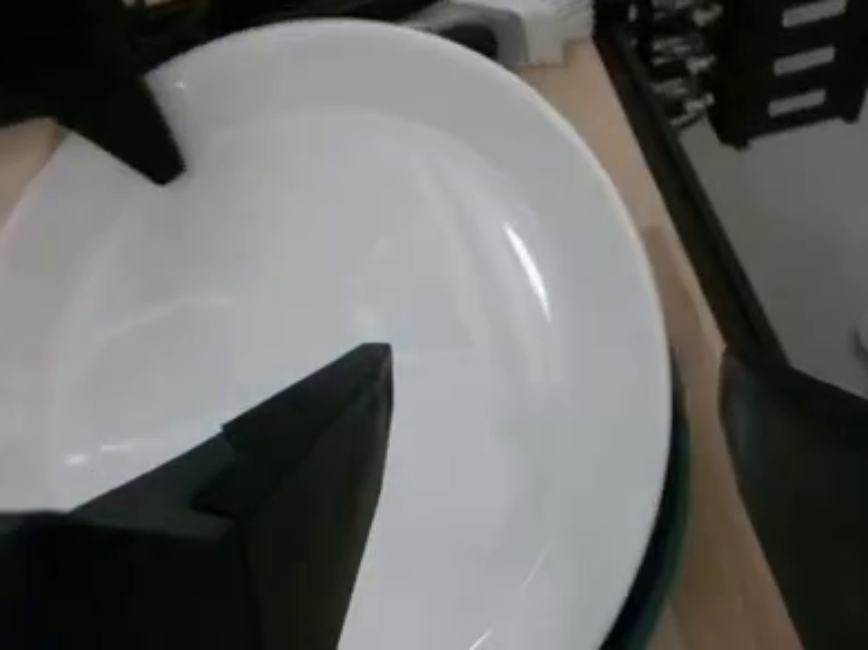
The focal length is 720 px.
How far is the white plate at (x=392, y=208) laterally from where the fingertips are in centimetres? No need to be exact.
left by 5cm
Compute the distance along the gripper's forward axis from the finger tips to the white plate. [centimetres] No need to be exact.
~15cm
